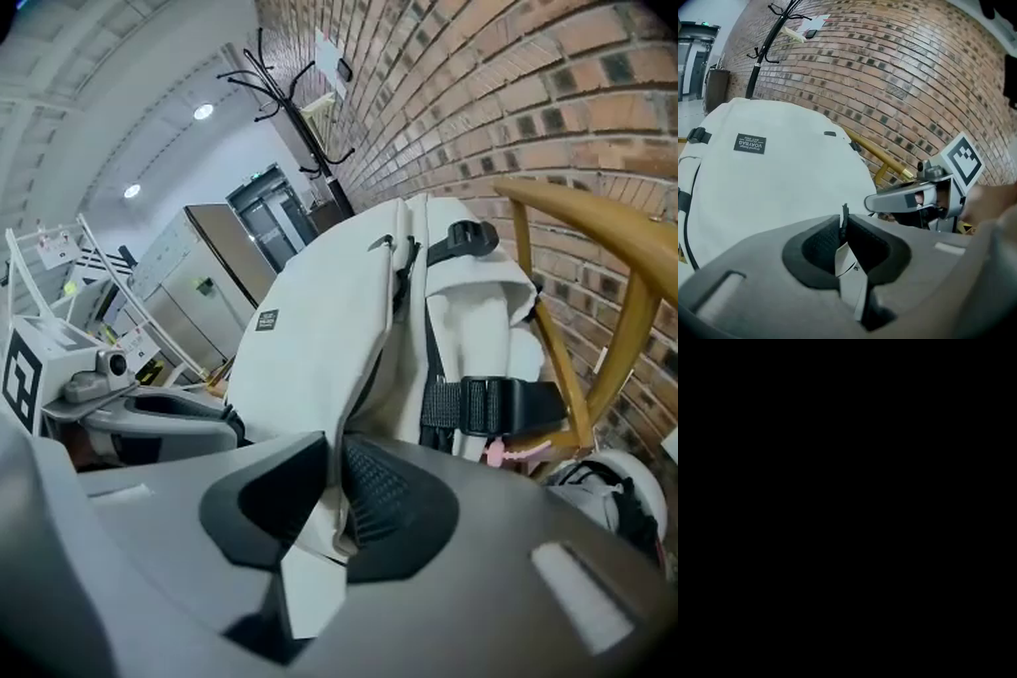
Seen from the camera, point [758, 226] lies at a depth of 3 inches.
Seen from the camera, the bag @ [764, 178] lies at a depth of 4 inches.
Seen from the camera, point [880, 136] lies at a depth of 23 inches.
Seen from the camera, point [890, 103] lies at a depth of 19 inches.
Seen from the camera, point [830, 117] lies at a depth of 24 inches.
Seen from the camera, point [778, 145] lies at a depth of 5 inches.
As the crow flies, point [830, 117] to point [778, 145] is 23 inches.
